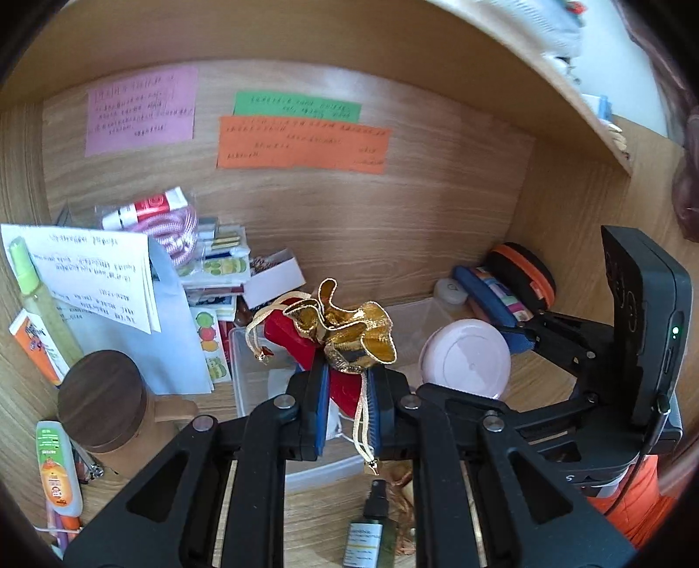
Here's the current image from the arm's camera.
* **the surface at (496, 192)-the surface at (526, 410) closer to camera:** surface at (526, 410)
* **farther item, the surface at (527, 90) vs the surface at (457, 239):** surface at (457, 239)
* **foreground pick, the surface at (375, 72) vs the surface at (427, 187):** surface at (375, 72)
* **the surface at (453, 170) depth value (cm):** 37
